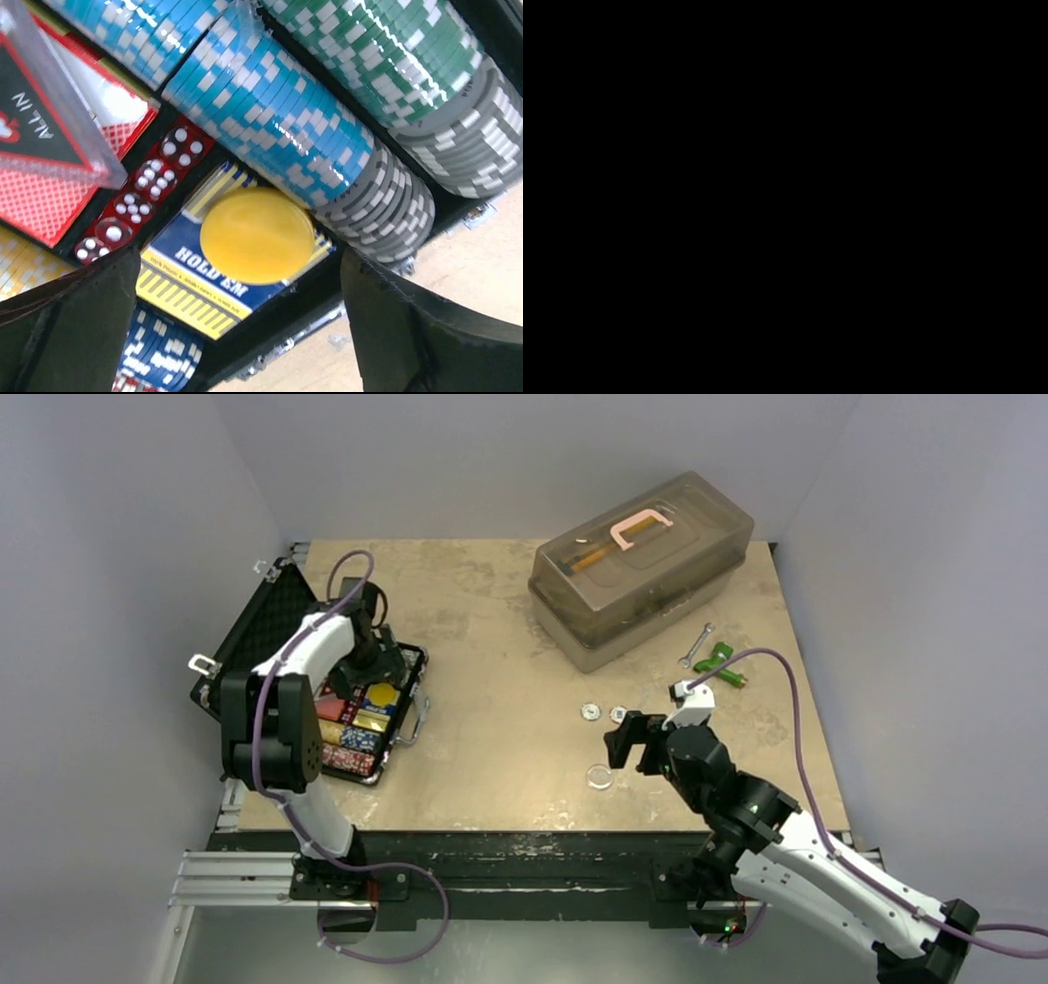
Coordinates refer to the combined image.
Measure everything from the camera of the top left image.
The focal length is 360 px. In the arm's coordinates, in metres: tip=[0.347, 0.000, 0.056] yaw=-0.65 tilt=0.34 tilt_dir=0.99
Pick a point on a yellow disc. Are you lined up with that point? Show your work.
Yellow disc: pixel (258, 233)
Going straight down, the gripper lands at: (241, 241)
Gap right in the image ≈ 0.007 m
Gap up in the image ≈ 0.004 m
Image right, in the arm's axes = (cos(yaw), sin(yaw)) = (cos(-0.65), sin(-0.65)) = (0.796, -0.605)
Image up, in the arm's axes = (-sin(yaw), cos(yaw)) = (0.605, 0.796)
Move = gap right × image right + gap up × image up = 0.007 × (0.796, -0.605) + 0.004 × (0.605, 0.796) = (0.008, -0.001) m
Target = tip + move = (0.347, 0.000) + (0.008, -0.001) = (0.355, -0.001) m
Distance to move = √(0.008² + (-0.001)²) = 0.008 m
Lined up (within 0.02 m)? 0.008 < 0.02, so yes
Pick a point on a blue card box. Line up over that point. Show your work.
Blue card box: pixel (187, 285)
Going straight down, the gripper lands at: (241, 241)
Gap right in the image ≈ -0.028 m
Gap up in the image ≈ -0.035 m
Image right, in the arm's axes = (cos(yaw), sin(yaw)) = (cos(-0.65), sin(-0.65)) = (0.796, -0.605)
Image up, in the arm's axes = (-sin(yaw), cos(yaw)) = (0.605, 0.796)
Move = gap right × image right + gap up × image up = -0.028 × (0.796, -0.605) + (-0.035) × (0.605, 0.796) = (-0.043, -0.011) m
Target = tip + move = (0.347, 0.000) + (-0.043, -0.011) = (0.304, -0.011) m
Distance to move = √((-0.043)² + (-0.011)²) = 0.044 m
Lined up to begin with (within 0.02 m)? 0.044 ≥ 0.02, so no
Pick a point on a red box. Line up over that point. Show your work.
Red box: pixel (25, 194)
Going straight down, the gripper lands at: (241, 241)
Gap right in the image ≈ -0.093 m
Gap up in the image ≈ 0.017 m
Image right, in the arm's axes = (cos(yaw), sin(yaw)) = (cos(-0.65), sin(-0.65)) = (0.796, -0.605)
Image up, in the arm's axes = (-sin(yaw), cos(yaw)) = (0.605, 0.796)
Move = gap right × image right + gap up × image up = -0.093 × (0.796, -0.605) + 0.017 × (0.605, 0.796) = (-0.064, 0.070) m
Target = tip + move = (0.347, 0.000) + (-0.064, 0.070) = (0.283, 0.070) m
Distance to move = √((-0.064)² + 0.070²) = 0.095 m
Lined up to begin with (within 0.02 m)? 0.095 ≥ 0.02, so no
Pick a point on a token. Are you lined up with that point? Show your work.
Token: pixel (11, 114)
Going straight down, the gripper lands at: (241, 241)
Gap right in the image ≈ -0.079 m
Gap up in the image ≈ 0.056 m
Image right, in the arm's axes = (cos(yaw), sin(yaw)) = (cos(-0.65), sin(-0.65)) = (0.796, -0.605)
Image up, in the arm's axes = (-sin(yaw), cos(yaw)) = (0.605, 0.796)
Move = gap right × image right + gap up × image up = -0.079 × (0.796, -0.605) + 0.056 × (0.605, 0.796) = (-0.029, 0.092) m
Target = tip + move = (0.347, 0.000) + (-0.029, 0.092) = (0.318, 0.092) m
Distance to move = √((-0.029)² + 0.092²) = 0.096 m
Lined up (within 0.02 m)? 0.096 ≥ 0.02, so no
